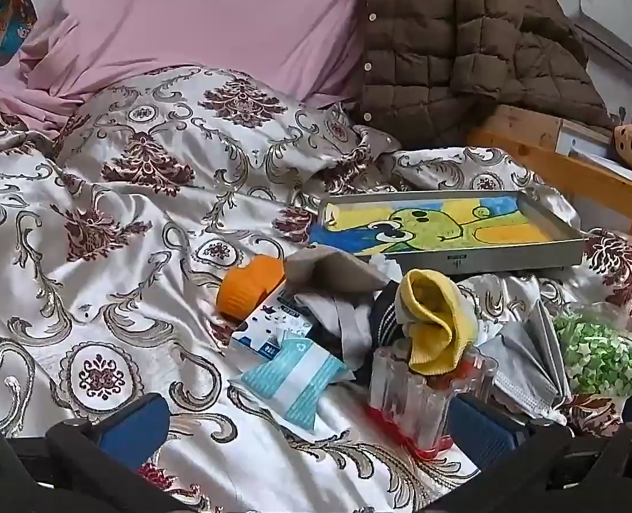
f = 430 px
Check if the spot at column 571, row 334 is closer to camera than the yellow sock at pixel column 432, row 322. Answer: Nope
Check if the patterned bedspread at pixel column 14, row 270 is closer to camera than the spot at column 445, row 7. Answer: Yep
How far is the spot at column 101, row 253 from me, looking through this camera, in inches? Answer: About 17.6 in
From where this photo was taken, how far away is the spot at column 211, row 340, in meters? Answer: About 0.374 m
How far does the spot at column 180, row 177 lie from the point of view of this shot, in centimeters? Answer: About 67.9 cm
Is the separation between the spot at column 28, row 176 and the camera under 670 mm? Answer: Yep
